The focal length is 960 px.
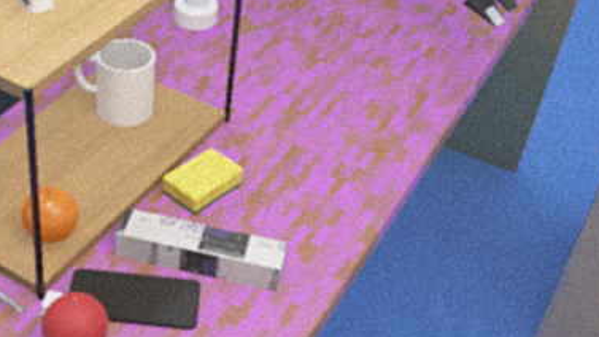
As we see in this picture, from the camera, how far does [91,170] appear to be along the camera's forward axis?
3.977 feet

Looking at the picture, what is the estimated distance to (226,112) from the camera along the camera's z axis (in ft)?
4.387

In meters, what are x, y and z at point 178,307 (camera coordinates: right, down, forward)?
(-0.134, 0.156, 1.071)

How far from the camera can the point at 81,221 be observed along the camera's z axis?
114.0cm

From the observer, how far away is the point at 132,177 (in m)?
1.214

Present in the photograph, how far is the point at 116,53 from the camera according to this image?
1297mm

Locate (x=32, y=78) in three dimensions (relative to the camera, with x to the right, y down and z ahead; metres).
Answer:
(-0.252, -0.085, 0.889)

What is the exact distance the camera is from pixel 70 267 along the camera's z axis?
3.609ft

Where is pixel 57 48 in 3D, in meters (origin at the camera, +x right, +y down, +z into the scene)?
(-0.238, -0.119, 0.932)

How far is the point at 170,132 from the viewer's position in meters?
1.292

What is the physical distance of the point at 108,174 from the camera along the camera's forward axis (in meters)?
1.212

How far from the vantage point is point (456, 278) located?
239.1cm
